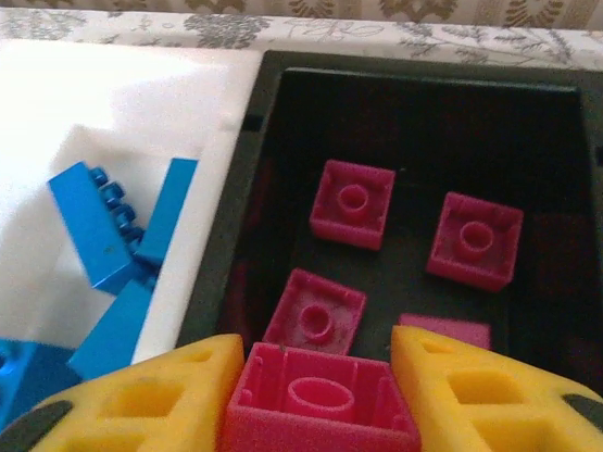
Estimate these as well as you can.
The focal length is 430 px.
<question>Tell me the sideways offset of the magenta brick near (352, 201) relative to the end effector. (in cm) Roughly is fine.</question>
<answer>right by 2 cm</answer>
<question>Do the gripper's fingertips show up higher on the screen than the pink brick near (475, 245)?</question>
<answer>no</answer>
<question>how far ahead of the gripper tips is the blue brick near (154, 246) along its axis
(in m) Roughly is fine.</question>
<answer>0.08 m</answer>
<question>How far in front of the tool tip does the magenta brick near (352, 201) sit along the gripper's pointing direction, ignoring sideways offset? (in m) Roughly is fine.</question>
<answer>0.10 m</answer>
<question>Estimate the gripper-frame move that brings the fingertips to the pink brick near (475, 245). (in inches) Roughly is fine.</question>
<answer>right by 3 in, down by 1 in, forward by 3 in</answer>
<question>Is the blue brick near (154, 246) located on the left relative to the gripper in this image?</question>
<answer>yes</answer>
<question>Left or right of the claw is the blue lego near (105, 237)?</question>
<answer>left</answer>
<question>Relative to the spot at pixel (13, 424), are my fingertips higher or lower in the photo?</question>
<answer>higher</answer>
